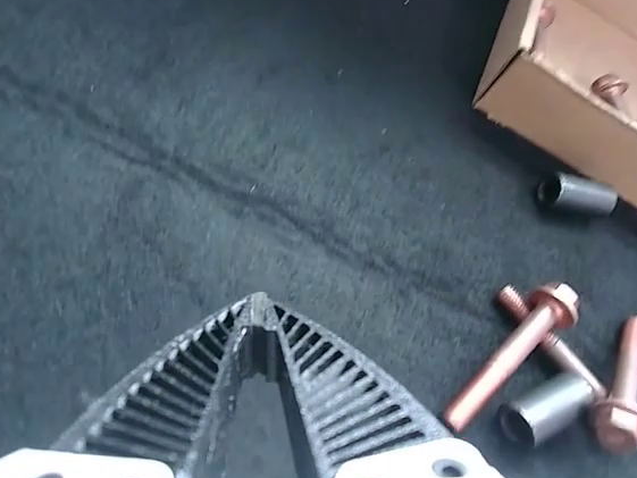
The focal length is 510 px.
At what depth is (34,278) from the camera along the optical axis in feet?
0.648

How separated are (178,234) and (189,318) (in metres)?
0.039

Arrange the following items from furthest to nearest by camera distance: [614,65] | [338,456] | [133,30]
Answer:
[614,65] > [133,30] > [338,456]

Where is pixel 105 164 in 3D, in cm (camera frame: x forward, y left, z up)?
(23.2, 9.6, 3.4)

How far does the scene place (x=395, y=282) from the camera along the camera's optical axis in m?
0.241

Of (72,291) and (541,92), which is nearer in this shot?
(72,291)

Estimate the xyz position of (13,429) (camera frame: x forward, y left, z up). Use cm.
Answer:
(16.9, 10.0, -6.3)

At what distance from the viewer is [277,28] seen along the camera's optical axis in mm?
310

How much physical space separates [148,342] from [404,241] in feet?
0.424

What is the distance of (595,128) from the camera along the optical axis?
0.303 m

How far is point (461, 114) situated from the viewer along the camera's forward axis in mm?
321

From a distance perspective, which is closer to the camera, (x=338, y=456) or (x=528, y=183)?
(x=338, y=456)

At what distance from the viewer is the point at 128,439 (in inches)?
3.43

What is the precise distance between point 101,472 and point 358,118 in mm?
245

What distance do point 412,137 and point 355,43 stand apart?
7.8 cm

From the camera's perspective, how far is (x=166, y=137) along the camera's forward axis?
247 mm

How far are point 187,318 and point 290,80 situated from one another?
0.154 m

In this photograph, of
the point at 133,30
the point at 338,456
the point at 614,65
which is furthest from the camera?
the point at 614,65

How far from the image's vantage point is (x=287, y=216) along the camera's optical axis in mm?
243

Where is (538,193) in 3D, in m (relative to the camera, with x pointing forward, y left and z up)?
(0.302, -0.130, 0.027)

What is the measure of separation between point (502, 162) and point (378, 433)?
9.94 inches

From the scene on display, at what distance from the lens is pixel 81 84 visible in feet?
0.825
